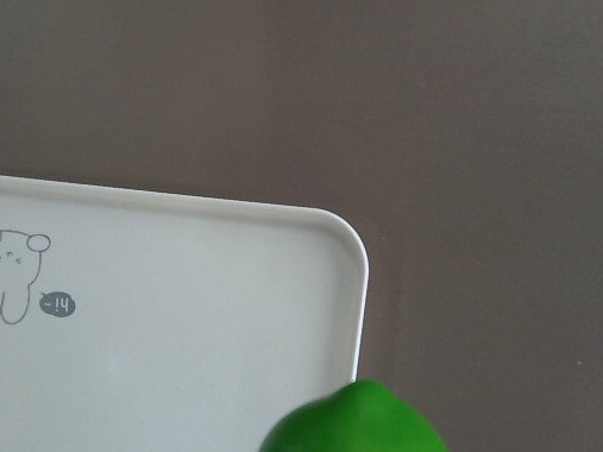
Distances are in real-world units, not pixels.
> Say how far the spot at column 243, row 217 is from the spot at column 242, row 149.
About 0.043 m.
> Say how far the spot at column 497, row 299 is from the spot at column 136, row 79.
About 0.266 m.
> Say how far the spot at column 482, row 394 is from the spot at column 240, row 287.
About 0.145 m.
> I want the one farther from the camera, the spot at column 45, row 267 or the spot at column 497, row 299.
The spot at column 45, row 267, it's more distant.
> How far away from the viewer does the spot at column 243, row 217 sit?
Close to 0.331 m.
